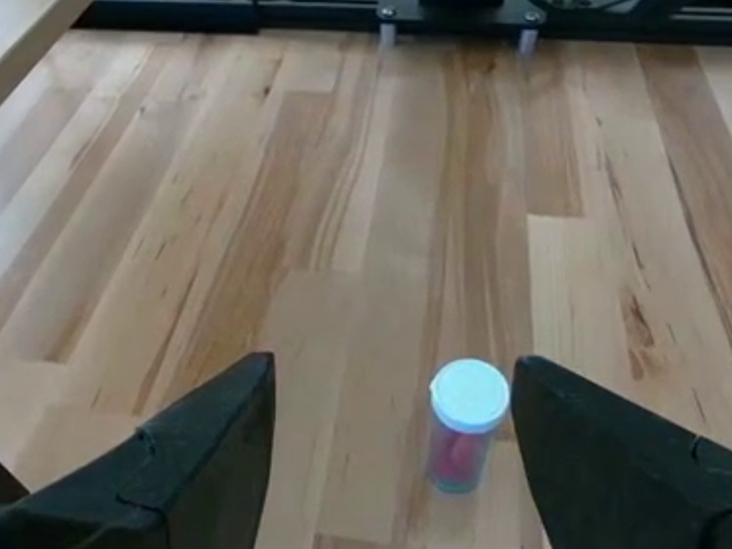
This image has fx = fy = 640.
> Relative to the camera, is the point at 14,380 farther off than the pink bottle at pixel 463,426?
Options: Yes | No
Yes
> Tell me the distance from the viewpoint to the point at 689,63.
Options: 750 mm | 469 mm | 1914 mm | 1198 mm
469 mm
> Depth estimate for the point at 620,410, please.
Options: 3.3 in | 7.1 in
3.3 in
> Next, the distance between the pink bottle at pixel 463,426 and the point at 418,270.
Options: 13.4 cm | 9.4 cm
13.4 cm
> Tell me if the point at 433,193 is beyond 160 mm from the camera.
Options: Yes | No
Yes
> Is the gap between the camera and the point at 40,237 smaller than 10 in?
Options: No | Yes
No
